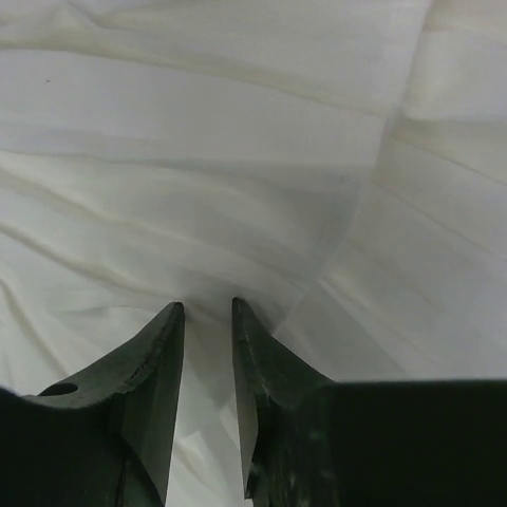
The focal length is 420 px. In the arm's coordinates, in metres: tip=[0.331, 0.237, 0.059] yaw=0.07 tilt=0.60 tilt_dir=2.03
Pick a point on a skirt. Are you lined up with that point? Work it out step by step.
Skirt: at (199, 158)
Where the gripper would land, going straight down: (207, 310)
Offset right in the picture ≈ 0.001 m
Offset up in the picture ≈ 0.053 m
Picture right, in the arm's axes = (cos(yaw), sin(yaw)) = (cos(0.07), sin(0.07)) = (0.998, 0.070)
Picture up, in the arm's axes = (-sin(yaw), cos(yaw)) = (-0.070, 0.998)
Move = offset right × picture right + offset up × picture up = 0.001 × (0.998, 0.070) + 0.053 × (-0.070, 0.998) = (-0.003, 0.053) m
Goal = tip + move = (0.331, 0.237) + (-0.003, 0.053) = (0.328, 0.290) m
Length of the move = √((-0.003)² + 0.053²) = 0.053 m
Lined up (within 0.02 m)? 0.053 ≥ 0.02, so no
